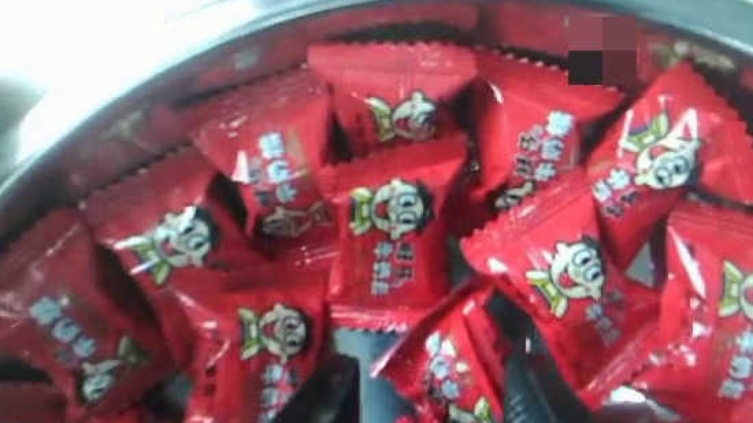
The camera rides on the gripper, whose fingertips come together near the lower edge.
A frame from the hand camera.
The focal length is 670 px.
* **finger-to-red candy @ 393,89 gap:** 57 millimetres.
